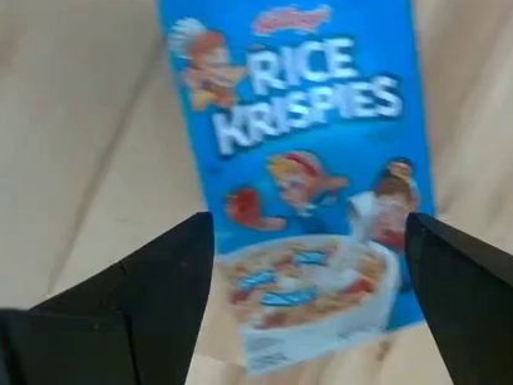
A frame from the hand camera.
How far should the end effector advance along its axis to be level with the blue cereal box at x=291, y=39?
About 2.1 centimetres.

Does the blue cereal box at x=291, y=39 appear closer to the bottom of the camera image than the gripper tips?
No.

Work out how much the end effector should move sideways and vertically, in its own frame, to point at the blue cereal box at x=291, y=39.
0.5 centimetres left; 4.8 centimetres up.

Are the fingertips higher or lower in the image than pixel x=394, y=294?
Higher.

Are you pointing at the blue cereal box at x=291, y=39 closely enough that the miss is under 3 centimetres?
No.

